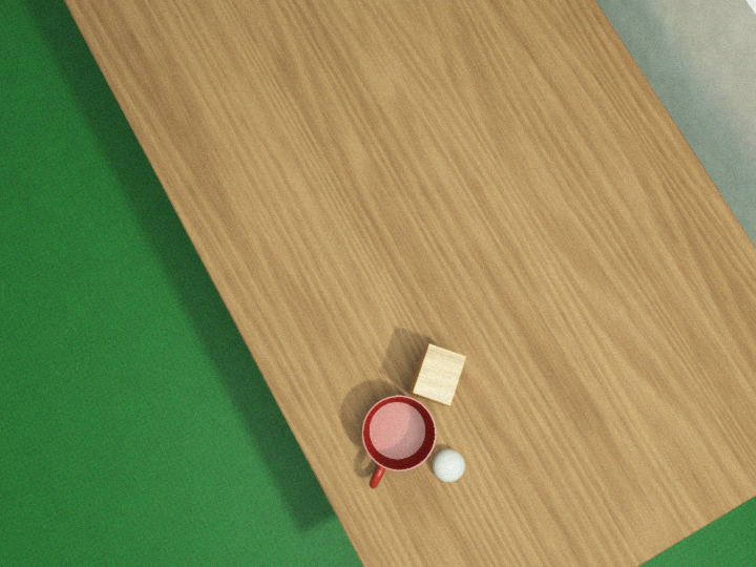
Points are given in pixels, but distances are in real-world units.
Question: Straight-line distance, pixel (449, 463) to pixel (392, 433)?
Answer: approximately 0.085 meters

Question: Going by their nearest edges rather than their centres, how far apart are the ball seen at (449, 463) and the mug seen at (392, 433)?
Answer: approximately 0.016 meters

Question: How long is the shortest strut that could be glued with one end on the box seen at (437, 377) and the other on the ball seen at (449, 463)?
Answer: approximately 0.053 meters

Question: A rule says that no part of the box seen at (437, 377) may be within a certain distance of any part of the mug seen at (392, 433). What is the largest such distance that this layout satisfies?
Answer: approximately 0.005 meters

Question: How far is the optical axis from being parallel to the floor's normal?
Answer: approximately 9 degrees

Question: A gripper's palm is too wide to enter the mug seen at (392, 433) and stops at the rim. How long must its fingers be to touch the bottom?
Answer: approximately 0.079 meters

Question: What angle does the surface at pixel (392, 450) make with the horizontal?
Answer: approximately 1 degree

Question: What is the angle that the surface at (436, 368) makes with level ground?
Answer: approximately 0 degrees

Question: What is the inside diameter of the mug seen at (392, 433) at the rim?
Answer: approximately 0.083 meters

